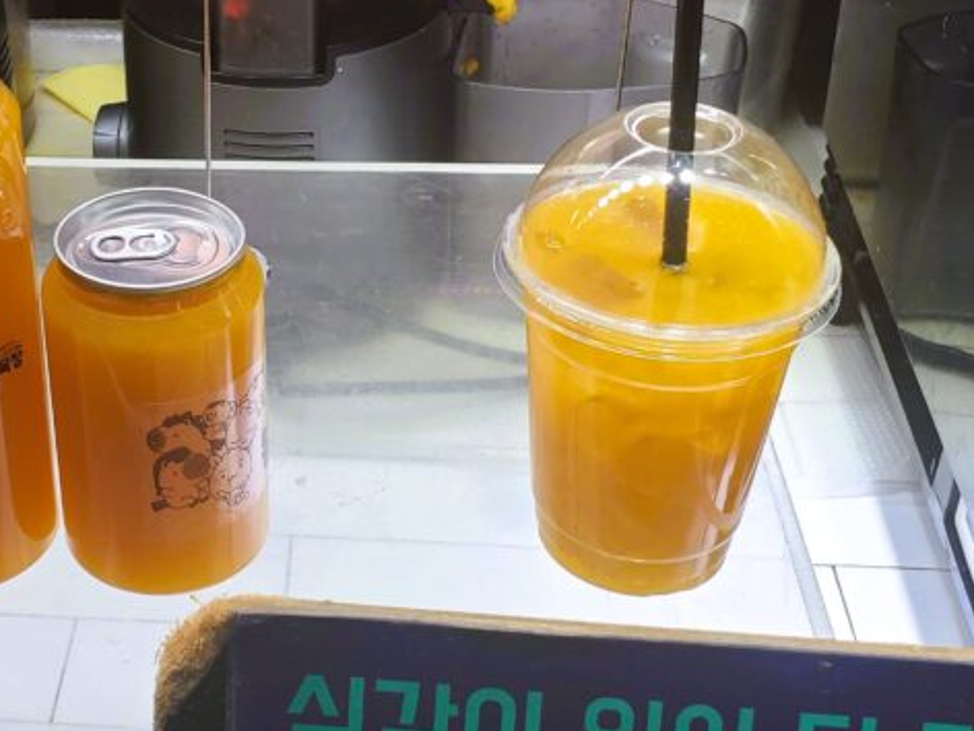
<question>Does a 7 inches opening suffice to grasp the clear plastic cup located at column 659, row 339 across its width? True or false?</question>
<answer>True</answer>
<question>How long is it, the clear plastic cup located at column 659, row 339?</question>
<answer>5.9 inches, roughly.</answer>
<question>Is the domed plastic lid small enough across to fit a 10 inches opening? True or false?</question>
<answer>True</answer>
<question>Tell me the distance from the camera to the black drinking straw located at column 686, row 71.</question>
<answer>It's 26.0 inches away.</answer>
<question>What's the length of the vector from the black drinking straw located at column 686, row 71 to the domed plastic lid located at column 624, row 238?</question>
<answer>The distance is about 2.7 inches.</answer>
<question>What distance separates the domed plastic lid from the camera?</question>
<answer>Estimated at 27.9 inches.</answer>
